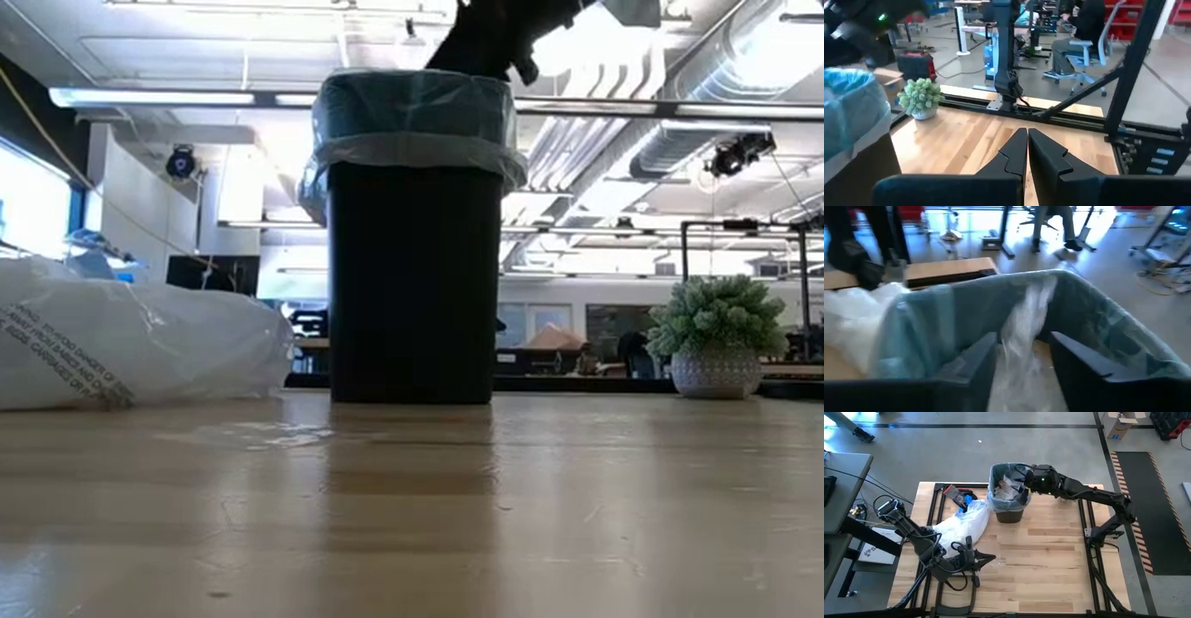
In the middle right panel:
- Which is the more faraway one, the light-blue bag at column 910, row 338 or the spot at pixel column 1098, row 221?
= spot at pixel column 1098, row 221
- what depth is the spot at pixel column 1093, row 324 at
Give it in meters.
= 0.22
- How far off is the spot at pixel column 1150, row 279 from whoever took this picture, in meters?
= 2.40
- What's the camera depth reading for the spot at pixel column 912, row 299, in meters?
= 0.17
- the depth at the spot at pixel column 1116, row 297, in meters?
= 2.03
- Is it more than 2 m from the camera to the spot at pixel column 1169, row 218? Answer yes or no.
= Yes
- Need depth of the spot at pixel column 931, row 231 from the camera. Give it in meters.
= 2.33
